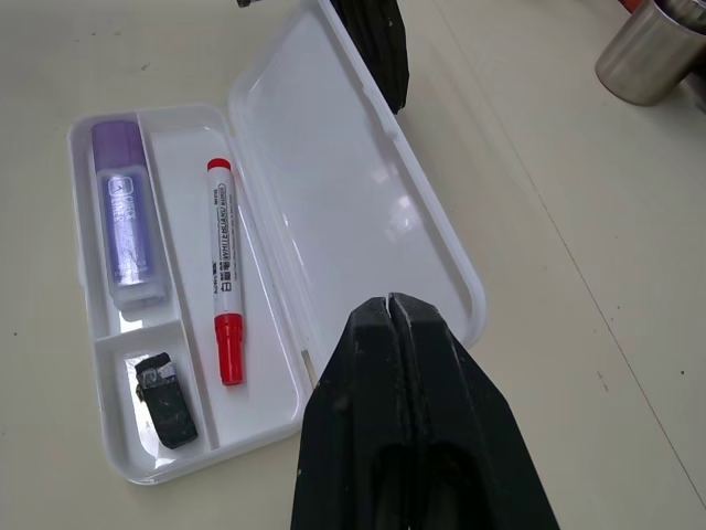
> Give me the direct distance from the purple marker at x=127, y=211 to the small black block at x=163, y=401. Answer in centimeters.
approx 10 cm
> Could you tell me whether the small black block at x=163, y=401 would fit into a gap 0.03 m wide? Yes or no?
Yes.
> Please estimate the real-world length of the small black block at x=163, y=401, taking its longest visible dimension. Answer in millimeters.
Approximately 40 mm.
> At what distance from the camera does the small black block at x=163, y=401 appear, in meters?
Its depth is about 0.19 m.
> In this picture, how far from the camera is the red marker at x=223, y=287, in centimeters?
Maybe 22 cm.
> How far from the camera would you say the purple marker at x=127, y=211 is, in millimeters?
Roughly 224 mm from the viewpoint.
